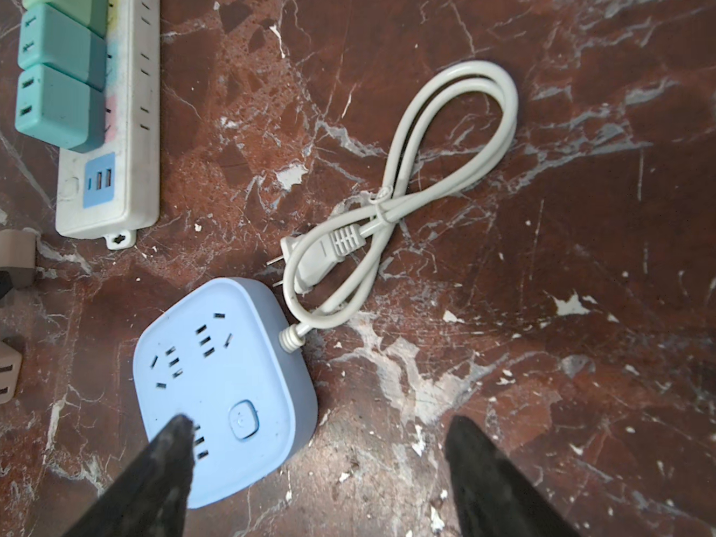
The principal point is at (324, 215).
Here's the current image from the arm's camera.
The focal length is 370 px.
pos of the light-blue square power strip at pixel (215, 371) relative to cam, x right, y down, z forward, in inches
(-2.1, 2.9, 7.8)

